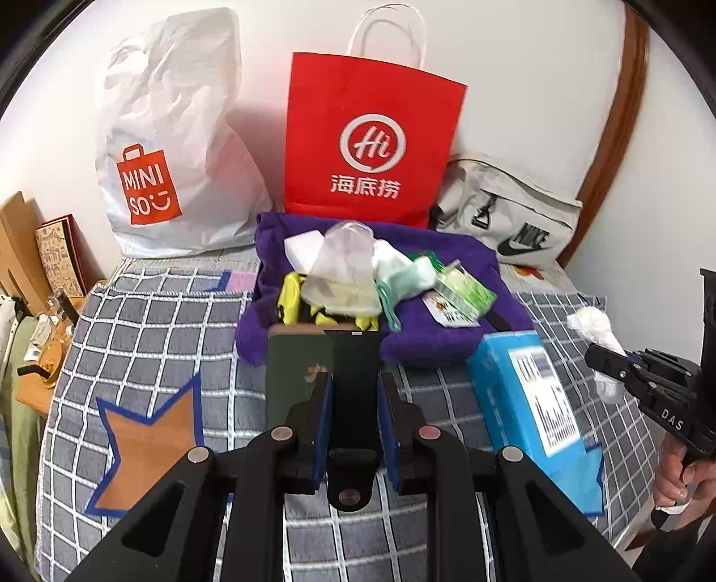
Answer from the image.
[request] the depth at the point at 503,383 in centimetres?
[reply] 22.3 cm.
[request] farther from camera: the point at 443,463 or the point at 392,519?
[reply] The point at 392,519.
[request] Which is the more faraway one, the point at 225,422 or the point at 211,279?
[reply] The point at 211,279.
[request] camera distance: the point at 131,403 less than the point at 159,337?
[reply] Yes.
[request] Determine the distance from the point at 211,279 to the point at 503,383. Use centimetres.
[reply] 34.9 cm.
